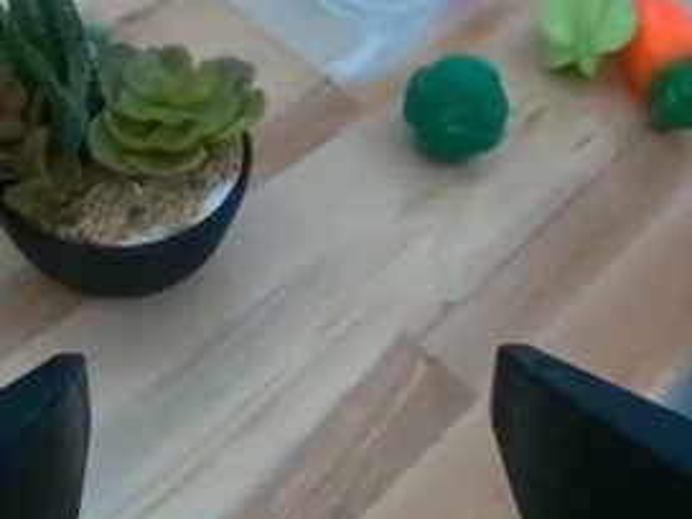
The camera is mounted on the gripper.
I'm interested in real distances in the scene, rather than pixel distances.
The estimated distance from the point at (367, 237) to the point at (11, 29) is 17.8 centimeters.
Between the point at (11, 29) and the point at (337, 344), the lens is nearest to the point at (11, 29).
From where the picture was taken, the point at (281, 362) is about 32.7 centimeters away.
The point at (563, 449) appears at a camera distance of 9.2 centimeters.
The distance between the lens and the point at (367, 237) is 37.2 centimeters.
